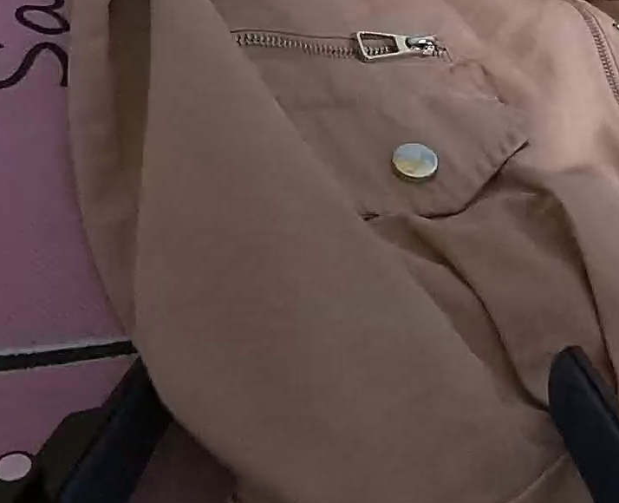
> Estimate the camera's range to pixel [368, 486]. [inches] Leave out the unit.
3.6
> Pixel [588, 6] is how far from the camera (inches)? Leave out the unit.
9.0
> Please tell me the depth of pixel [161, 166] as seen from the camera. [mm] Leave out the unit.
121
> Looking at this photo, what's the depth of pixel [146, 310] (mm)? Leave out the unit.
109
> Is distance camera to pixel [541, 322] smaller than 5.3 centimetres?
no
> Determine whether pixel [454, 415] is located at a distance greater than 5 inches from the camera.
no
